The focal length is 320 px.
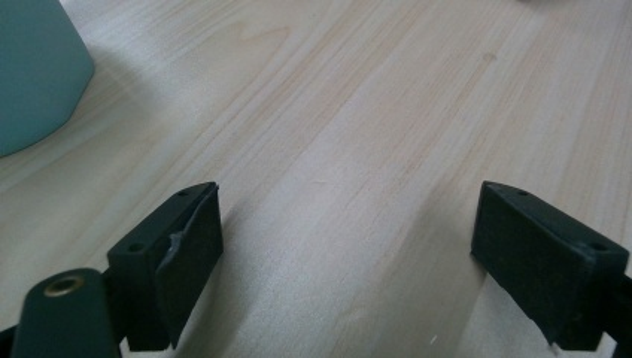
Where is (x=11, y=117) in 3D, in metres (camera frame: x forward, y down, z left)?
(0.112, -0.022, 0.106)

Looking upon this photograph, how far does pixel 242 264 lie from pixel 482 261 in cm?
7.4

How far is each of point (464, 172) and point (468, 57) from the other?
6.2cm

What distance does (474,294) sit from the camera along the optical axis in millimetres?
98

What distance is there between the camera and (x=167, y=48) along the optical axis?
5.82 inches

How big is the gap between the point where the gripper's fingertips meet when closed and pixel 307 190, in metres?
0.013

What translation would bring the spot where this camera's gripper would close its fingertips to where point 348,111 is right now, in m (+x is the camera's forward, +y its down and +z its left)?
(0.018, -0.035, -0.003)

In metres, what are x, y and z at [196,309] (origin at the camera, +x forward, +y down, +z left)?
(0.095, 0.039, 0.036)

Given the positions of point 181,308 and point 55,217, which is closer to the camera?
point 181,308

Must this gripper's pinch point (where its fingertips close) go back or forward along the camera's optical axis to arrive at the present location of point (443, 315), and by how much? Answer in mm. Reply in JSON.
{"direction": "back", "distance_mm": 18}

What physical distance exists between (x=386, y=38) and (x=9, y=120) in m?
0.153

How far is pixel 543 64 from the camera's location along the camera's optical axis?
0.145 m

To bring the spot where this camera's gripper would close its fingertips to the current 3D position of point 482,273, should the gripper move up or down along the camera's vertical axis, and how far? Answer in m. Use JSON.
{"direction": "down", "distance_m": 0.022}

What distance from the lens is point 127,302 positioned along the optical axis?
0.062 metres

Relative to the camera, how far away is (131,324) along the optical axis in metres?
0.064

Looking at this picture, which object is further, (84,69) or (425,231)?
(84,69)

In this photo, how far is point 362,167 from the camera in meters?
0.119

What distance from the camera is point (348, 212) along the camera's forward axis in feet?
0.363

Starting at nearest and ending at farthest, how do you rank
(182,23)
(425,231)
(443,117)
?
(425,231) < (443,117) < (182,23)

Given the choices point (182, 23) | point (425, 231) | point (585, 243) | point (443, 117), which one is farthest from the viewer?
point (182, 23)

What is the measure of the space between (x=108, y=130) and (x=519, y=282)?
0.145 metres

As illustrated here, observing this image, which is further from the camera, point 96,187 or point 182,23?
point 182,23

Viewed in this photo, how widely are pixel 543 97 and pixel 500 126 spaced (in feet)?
0.087

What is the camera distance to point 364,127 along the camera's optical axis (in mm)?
128

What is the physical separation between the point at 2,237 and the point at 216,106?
8.3cm

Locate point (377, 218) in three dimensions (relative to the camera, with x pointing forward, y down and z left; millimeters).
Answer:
(110, 13, -21)

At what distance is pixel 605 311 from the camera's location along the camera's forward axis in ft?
0.200
